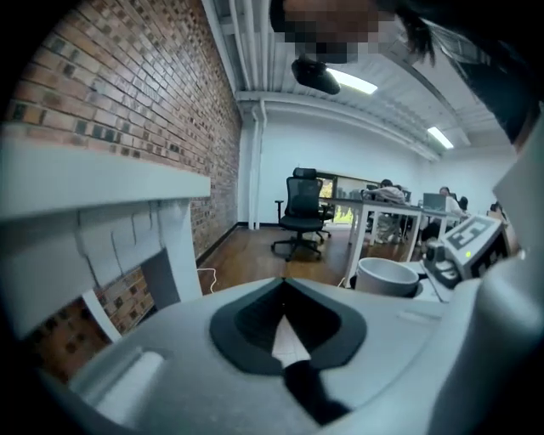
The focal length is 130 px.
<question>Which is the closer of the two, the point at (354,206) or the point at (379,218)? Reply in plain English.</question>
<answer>The closer one is the point at (354,206).</answer>
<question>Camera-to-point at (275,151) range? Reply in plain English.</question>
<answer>It's 234 cm away.</answer>
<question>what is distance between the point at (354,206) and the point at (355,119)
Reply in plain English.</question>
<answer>My estimate is 223 cm.</answer>
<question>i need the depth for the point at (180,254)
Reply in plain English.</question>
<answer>Somewhere near 11 cm.</answer>
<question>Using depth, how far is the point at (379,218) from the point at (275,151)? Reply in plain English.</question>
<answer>Roughly 222 cm.</answer>
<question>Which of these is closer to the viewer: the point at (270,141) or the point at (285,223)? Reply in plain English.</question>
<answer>It's the point at (285,223).</answer>
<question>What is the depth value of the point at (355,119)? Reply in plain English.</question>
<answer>I'd say 190 cm.</answer>
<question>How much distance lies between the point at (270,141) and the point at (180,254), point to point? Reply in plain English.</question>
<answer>262 cm or so.</answer>
